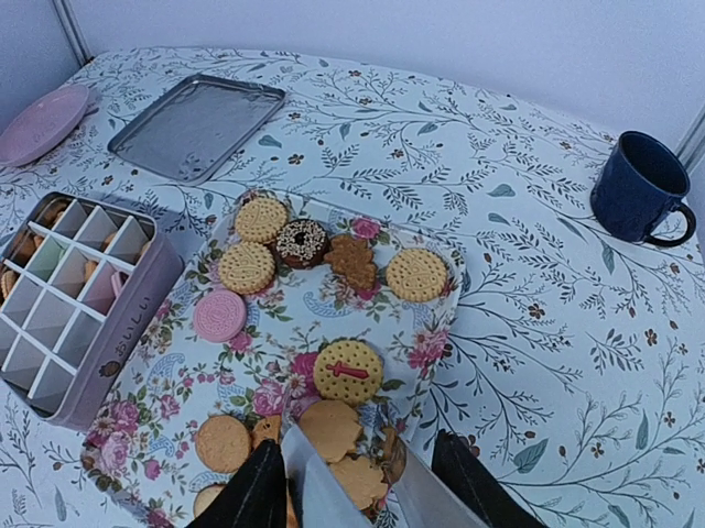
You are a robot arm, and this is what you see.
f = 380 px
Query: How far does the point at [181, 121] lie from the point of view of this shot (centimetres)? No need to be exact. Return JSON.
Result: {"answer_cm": 42}
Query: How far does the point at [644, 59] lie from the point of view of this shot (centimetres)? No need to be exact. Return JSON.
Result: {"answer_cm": 34}
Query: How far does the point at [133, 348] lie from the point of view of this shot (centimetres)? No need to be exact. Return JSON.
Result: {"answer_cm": 26}
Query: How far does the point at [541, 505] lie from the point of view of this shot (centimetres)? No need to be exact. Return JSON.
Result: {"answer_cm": 20}
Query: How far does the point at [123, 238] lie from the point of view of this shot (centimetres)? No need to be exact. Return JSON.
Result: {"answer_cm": 27}
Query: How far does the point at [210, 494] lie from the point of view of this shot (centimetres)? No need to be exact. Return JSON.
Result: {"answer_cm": 21}
